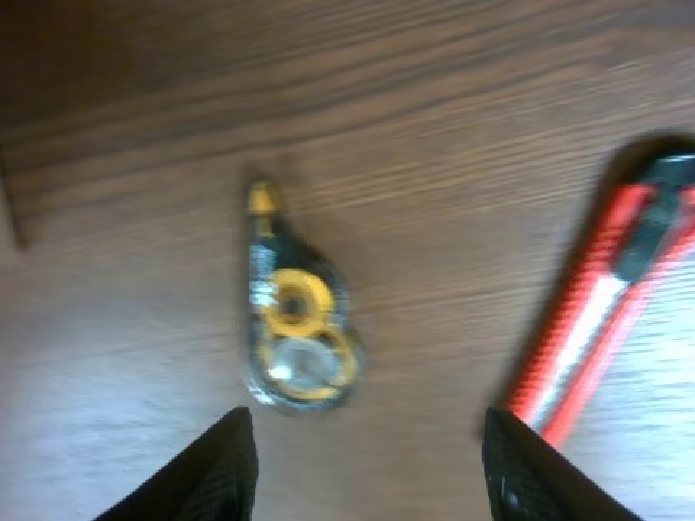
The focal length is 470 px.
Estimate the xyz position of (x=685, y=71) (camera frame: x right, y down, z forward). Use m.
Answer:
(0.111, -0.062, 0.147)

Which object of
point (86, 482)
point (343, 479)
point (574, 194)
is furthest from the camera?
point (86, 482)

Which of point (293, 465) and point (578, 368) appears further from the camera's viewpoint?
point (293, 465)

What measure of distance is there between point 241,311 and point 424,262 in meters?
0.082

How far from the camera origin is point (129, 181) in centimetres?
19.6

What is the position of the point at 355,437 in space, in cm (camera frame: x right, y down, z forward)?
(0.4, 8.1, 21.4)

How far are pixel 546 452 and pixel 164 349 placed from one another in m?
0.187

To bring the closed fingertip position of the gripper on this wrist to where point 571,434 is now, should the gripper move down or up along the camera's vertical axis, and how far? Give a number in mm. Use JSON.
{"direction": "down", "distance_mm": 40}

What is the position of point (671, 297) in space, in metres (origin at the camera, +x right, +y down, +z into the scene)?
(0.122, 0.014, 0.169)

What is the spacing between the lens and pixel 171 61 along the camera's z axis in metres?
0.178

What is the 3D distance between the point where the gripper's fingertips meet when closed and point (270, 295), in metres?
0.099

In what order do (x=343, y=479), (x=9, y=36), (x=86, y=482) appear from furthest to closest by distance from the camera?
(x=86, y=482), (x=343, y=479), (x=9, y=36)

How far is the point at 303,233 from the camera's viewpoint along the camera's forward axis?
0.189 metres

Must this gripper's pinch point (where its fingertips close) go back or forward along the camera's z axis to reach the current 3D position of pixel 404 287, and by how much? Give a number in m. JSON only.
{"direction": "forward", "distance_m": 0.093}

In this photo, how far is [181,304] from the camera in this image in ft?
0.688

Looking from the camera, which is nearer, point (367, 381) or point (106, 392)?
point (367, 381)

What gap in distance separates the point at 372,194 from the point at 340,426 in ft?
0.350

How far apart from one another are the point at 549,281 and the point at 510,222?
28mm

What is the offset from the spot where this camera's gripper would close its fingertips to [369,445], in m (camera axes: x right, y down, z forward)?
(0.006, 0.050, 0.119)

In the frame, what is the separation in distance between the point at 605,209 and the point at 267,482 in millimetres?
195

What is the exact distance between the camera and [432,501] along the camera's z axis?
0.217 meters

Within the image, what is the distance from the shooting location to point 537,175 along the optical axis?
0.166 m

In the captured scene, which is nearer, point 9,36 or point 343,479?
point 9,36

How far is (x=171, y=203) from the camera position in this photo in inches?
7.71

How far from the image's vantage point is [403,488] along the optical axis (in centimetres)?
21.8

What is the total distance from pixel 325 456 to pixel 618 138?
0.181 meters

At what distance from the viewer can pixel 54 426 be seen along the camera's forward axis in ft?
0.806
